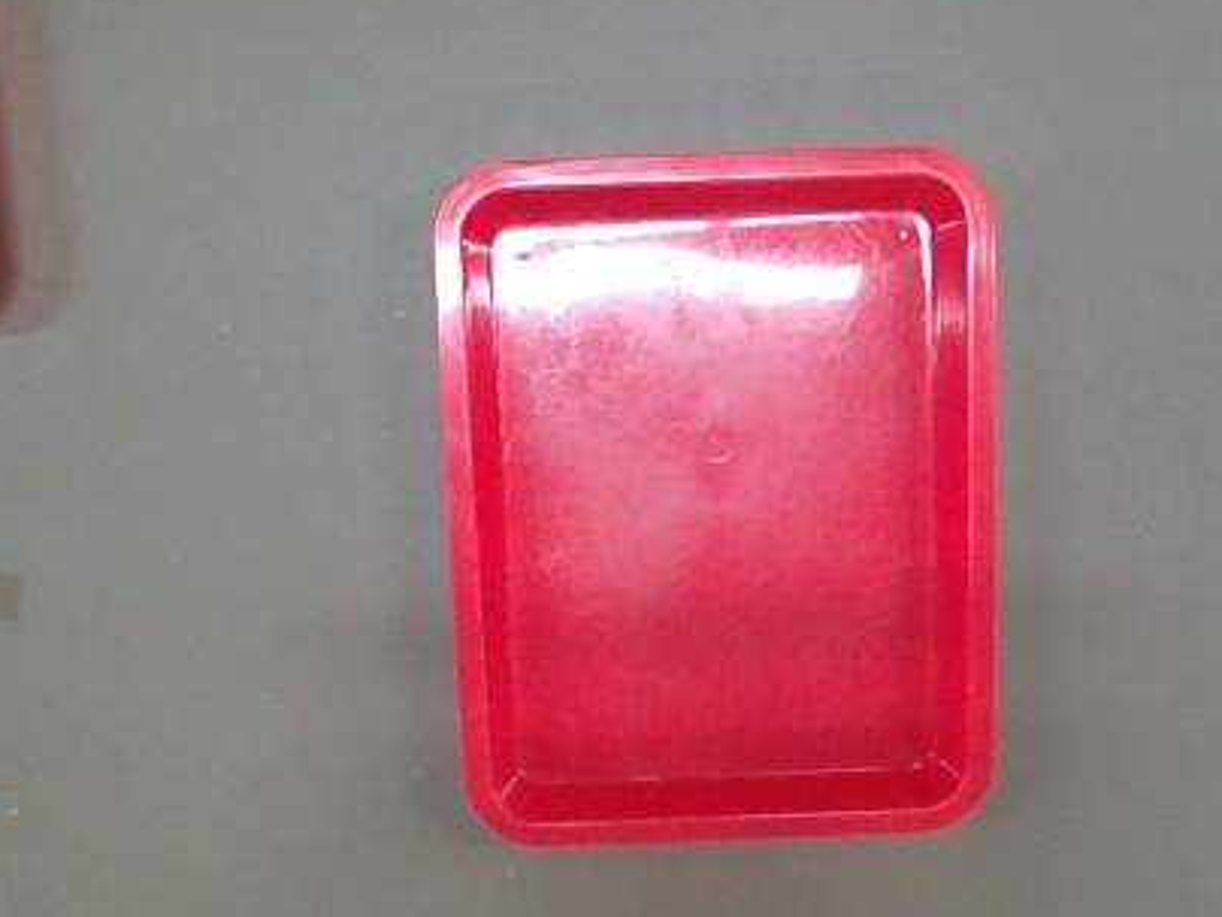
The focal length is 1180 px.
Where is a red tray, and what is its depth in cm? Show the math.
Pixel: (718, 364)
Opposite edges: (712, 155), (736, 835)
Apparent span = √((736 − 712)² + (835 − 155)²) = 680 px
Actual span ≈ 32.9 cm
Distance = focal length × actual span / apparent span = 1180 × 32.9 / 680 = 57.1 cm
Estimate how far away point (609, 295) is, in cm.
57.7
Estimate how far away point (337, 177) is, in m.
0.573
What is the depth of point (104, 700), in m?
0.607
